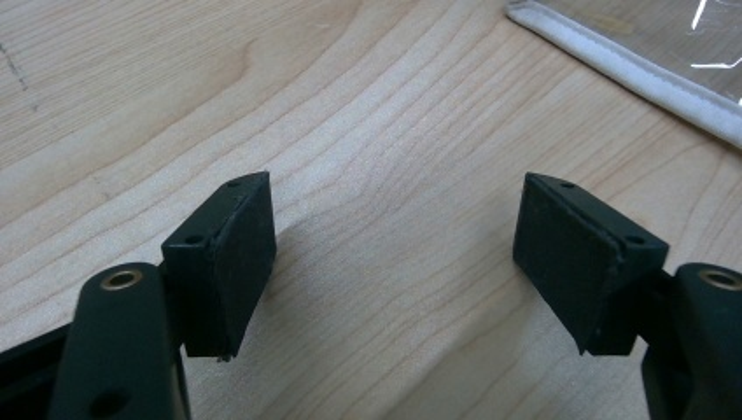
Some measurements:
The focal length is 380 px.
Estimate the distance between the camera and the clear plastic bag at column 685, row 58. Measured from the camera, the clear plastic bag at column 685, row 58 is 13.7 centimetres away.
